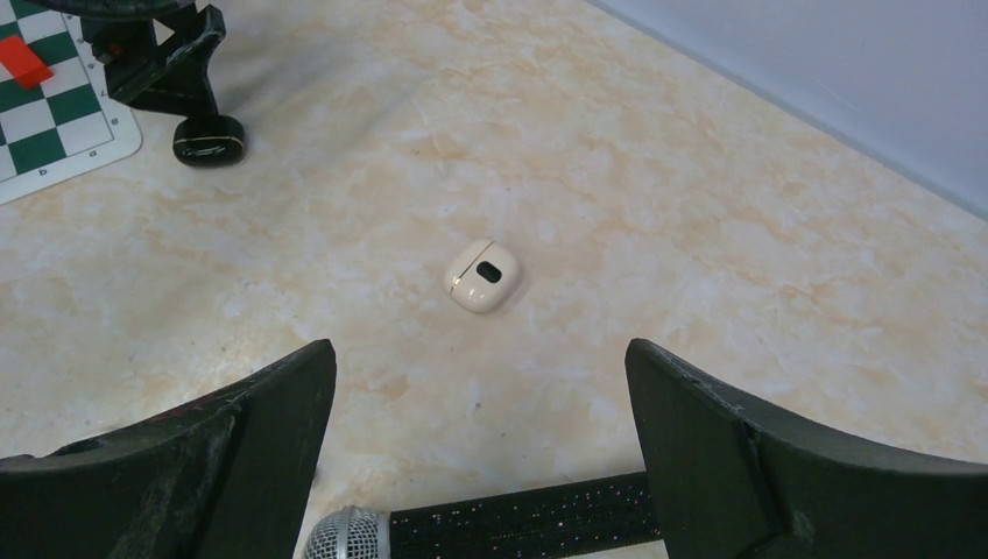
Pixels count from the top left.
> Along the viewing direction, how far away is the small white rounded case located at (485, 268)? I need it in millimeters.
362mm
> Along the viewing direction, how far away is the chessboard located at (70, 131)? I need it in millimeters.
421mm
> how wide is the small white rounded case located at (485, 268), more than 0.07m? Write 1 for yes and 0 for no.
0
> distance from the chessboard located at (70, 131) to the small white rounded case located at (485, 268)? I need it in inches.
14.8in
